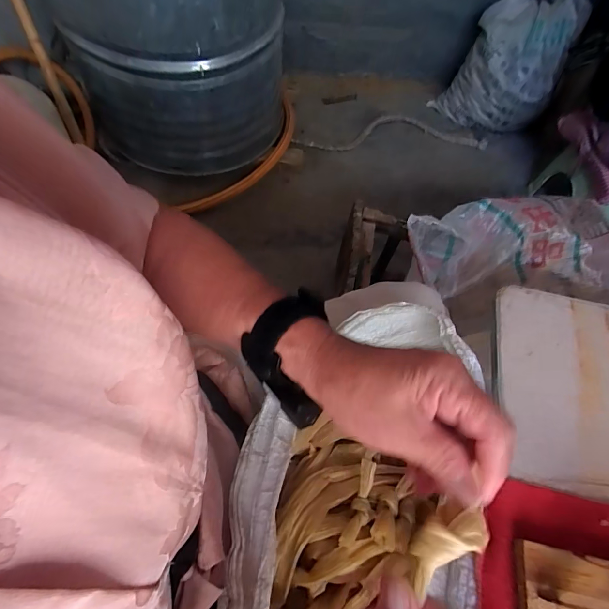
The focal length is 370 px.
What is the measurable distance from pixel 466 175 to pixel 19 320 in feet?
4.451

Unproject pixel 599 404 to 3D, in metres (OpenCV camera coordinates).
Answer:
(0.280, 0.095, 0.353)

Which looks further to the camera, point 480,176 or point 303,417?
point 480,176

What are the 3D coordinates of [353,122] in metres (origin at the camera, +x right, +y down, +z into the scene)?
(0.181, -0.675, 1.411)

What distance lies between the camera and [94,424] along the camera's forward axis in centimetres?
15.6

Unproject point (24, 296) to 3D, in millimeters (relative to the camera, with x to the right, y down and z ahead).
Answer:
(-105, -3, 141)

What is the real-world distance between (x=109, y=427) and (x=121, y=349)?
0.034m

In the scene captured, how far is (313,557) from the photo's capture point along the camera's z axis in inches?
13.05

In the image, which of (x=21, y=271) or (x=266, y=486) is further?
(x=266, y=486)

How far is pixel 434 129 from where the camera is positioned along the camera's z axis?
1.313 m

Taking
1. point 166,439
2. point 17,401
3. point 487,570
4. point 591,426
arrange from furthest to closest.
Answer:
point 591,426, point 487,570, point 166,439, point 17,401

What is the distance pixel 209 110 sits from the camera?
3.119 ft

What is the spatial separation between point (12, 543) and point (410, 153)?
138.6 cm

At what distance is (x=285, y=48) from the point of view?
1392 mm

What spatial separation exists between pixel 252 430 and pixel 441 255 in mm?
443

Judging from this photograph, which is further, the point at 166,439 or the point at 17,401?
the point at 166,439

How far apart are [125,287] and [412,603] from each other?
0.204m

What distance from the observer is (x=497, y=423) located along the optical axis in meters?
0.187

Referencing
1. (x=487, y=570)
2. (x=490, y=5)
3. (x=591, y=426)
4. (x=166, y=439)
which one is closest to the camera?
(x=166, y=439)

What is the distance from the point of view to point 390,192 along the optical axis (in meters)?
1.244

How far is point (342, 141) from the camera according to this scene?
4.018ft

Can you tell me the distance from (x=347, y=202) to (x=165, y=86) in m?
0.580

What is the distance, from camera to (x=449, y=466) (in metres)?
0.198
